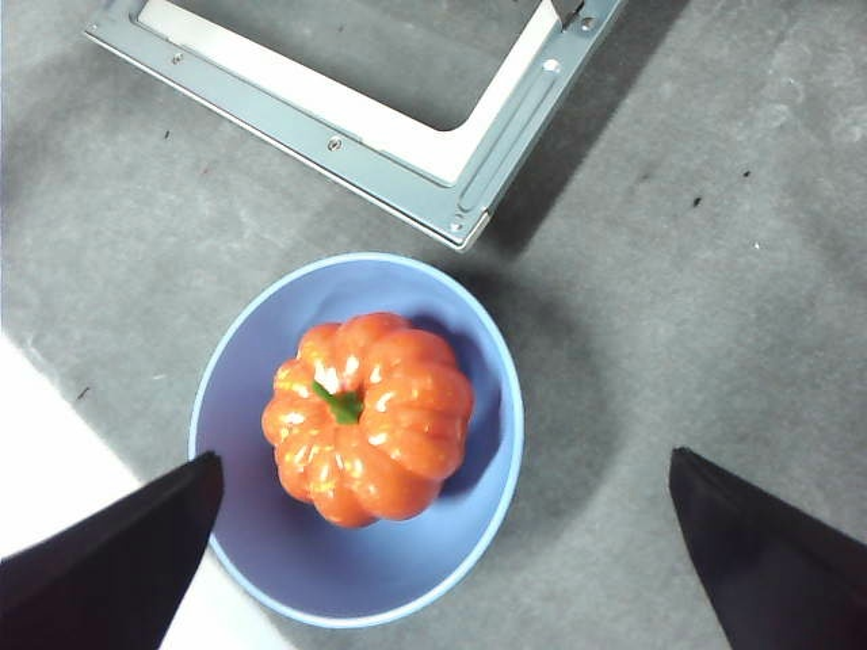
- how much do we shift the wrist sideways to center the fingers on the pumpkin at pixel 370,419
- left: 2.7 cm
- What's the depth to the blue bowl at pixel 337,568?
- 24.2 cm
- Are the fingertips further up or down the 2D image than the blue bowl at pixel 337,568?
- up
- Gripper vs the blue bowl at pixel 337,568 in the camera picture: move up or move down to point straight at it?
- down
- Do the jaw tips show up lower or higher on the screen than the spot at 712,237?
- lower
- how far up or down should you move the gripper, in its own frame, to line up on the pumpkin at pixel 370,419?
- down: 3.8 cm
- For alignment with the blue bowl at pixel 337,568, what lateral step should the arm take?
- left: 4.3 cm
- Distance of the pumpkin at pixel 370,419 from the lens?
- 21.7 cm
